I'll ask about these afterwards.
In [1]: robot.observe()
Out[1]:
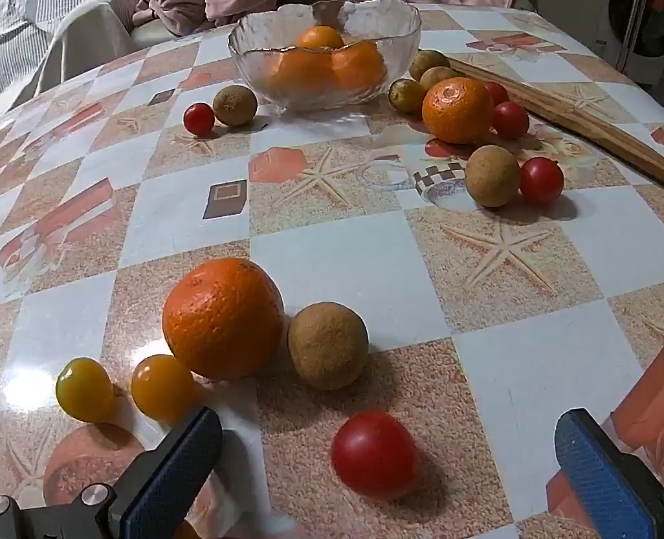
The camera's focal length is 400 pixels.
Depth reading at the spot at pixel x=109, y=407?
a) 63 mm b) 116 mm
b
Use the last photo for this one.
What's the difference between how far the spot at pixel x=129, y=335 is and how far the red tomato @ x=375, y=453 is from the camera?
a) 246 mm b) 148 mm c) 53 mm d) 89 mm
c
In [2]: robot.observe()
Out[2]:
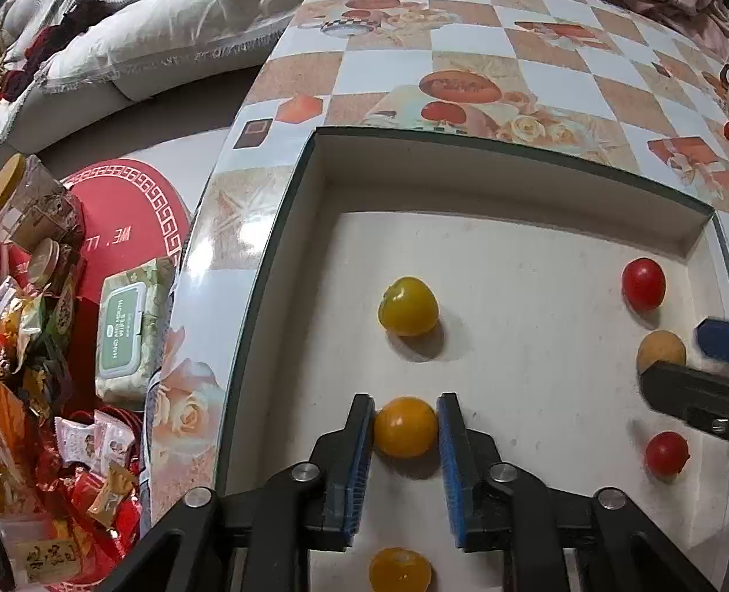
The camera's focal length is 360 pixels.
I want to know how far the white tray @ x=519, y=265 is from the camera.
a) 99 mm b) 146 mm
b
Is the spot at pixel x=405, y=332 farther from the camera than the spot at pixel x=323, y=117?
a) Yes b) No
b
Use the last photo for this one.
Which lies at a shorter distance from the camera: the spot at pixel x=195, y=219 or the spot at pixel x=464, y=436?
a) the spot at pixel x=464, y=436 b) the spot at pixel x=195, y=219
a
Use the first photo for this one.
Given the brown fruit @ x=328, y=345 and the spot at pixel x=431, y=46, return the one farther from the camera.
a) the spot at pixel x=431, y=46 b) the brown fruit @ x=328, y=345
a
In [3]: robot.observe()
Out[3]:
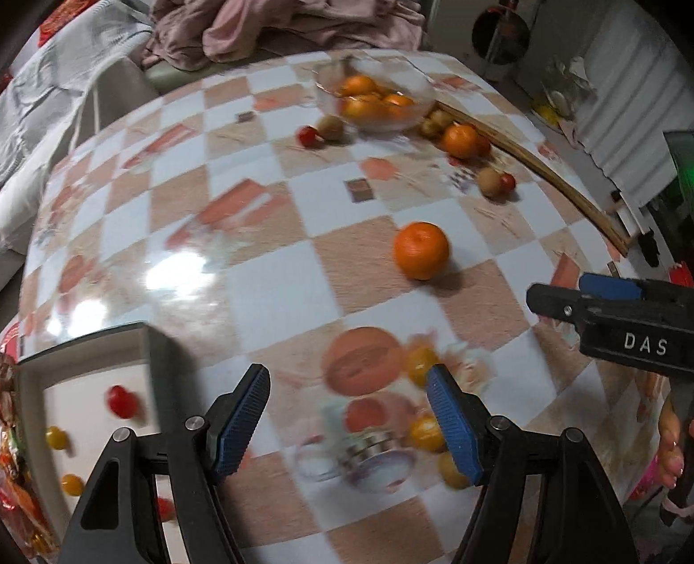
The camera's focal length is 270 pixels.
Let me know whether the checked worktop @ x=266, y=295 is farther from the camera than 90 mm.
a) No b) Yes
b
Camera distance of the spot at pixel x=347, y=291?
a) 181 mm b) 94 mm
a
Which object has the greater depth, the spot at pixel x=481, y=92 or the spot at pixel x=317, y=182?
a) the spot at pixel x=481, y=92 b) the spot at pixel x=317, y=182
a
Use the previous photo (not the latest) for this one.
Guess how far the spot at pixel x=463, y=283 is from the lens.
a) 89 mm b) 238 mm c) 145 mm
c
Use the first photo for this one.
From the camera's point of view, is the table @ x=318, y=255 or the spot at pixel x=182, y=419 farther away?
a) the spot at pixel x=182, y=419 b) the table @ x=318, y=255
b
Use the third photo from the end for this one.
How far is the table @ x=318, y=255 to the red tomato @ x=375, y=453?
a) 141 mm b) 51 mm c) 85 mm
c
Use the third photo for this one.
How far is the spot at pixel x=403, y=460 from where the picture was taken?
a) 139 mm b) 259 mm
a
